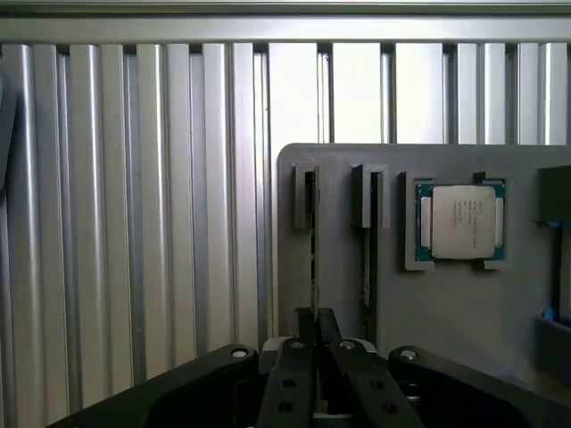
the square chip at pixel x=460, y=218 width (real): 2 inches
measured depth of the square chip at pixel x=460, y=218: 8 inches
